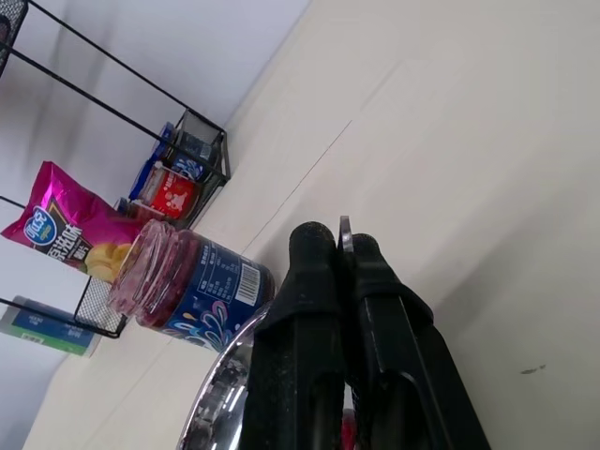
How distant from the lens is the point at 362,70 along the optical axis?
29.9 cm

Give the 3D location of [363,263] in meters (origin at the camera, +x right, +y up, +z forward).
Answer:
(0.014, -0.008, 0.077)

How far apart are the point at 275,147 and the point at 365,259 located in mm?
314

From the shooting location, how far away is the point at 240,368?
6.95 inches

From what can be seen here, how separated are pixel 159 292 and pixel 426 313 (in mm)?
171

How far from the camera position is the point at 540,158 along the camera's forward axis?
13.8cm

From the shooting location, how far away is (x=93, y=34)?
540 millimetres

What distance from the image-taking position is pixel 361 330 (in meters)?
0.06

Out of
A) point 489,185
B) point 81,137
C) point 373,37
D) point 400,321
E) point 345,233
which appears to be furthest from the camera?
point 81,137

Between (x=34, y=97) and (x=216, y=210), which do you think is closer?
(x=216, y=210)

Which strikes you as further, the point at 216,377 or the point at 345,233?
the point at 216,377

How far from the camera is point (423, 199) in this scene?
0.18 metres

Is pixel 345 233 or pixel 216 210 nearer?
pixel 345 233

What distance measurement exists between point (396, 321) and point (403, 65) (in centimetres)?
23.3

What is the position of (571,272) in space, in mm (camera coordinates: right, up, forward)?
(83, -14, 112)

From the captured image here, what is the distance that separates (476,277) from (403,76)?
0.16 metres

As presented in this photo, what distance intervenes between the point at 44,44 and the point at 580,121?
0.66m

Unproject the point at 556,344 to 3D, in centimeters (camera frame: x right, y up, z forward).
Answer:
(7.5, -3.5, 10.6)

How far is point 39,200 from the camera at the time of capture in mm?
482

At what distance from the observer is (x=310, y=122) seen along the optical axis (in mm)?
333

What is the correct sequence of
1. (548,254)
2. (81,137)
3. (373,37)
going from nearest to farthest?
(548,254), (373,37), (81,137)

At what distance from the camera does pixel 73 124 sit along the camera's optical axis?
1.984ft
